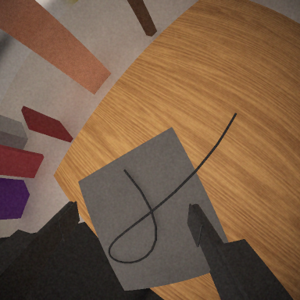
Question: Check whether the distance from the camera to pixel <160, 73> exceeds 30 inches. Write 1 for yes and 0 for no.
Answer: 0

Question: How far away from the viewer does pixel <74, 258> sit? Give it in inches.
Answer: 19.7 inches

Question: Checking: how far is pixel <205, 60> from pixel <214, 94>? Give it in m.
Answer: 0.090 metres

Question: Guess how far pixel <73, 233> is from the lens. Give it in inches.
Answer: 24.5 inches

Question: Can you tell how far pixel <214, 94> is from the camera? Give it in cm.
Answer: 28.2 centimetres

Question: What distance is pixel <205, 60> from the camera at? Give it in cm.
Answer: 30.1 centimetres

